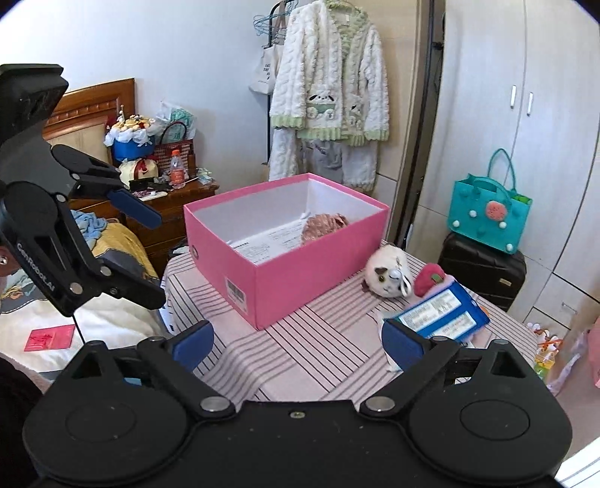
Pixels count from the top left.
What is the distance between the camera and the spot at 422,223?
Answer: 114 centimeters
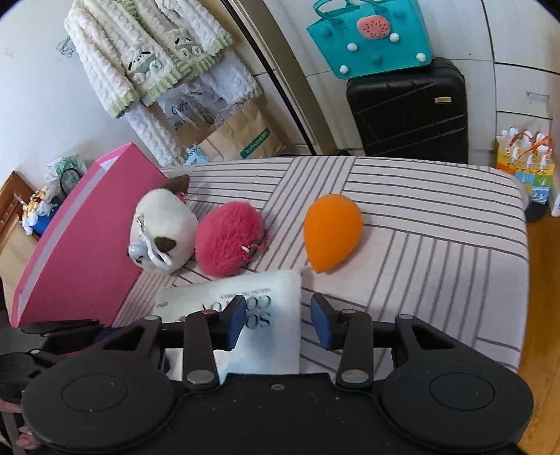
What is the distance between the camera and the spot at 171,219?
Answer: 21 centimeters
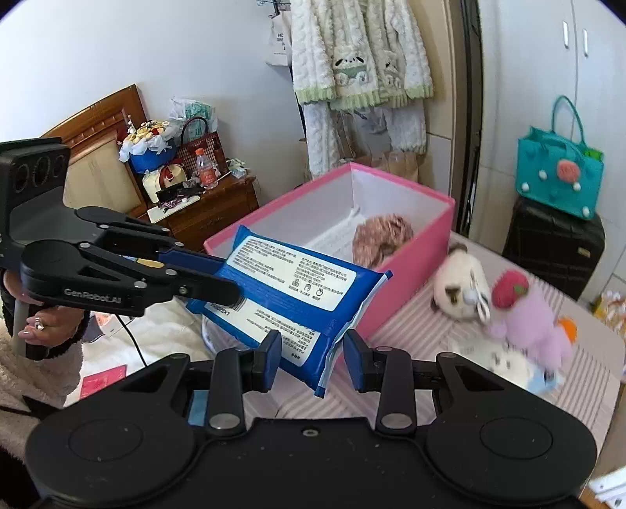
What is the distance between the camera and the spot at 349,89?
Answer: 82 centimeters
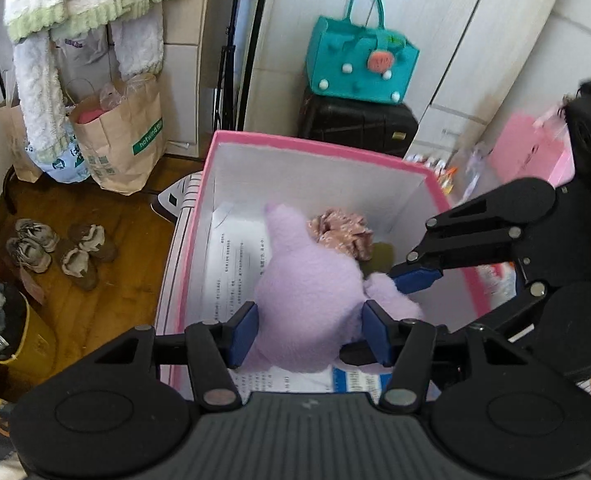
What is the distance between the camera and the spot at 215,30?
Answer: 88 centimeters
